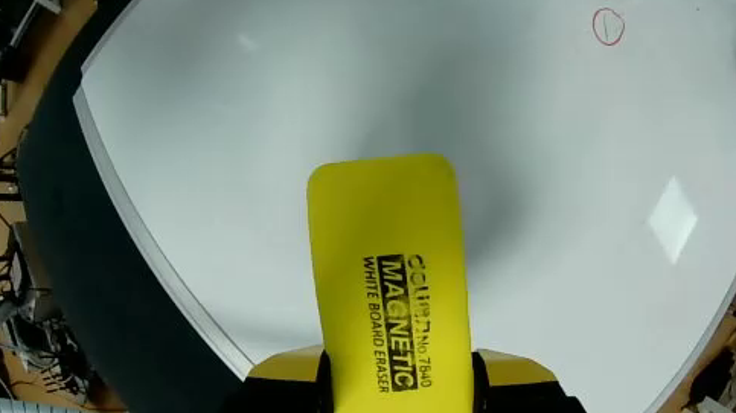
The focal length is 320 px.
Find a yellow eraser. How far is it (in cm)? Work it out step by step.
Position in the image: (386, 220)
Edges: (321, 318), (466, 303)
Apparent span = sqrt((466 - 321)^2 + (318 - 303)^2) = 146 px
Real span: about 4.7 cm
Depth = focal length * real span / apparent span = 320 * 4.7 / 146 = 10.3 cm
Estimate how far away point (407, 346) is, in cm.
9.6
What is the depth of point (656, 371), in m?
0.173
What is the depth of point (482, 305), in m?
0.170
